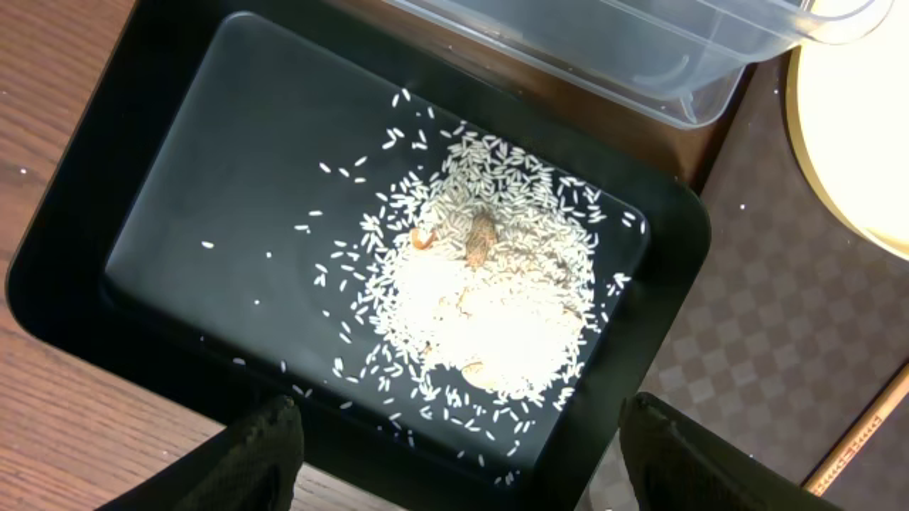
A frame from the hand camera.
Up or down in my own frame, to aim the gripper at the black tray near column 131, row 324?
Down
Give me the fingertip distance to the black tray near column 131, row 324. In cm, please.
Approx. 21.8 centimetres
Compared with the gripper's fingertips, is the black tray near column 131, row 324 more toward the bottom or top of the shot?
Top
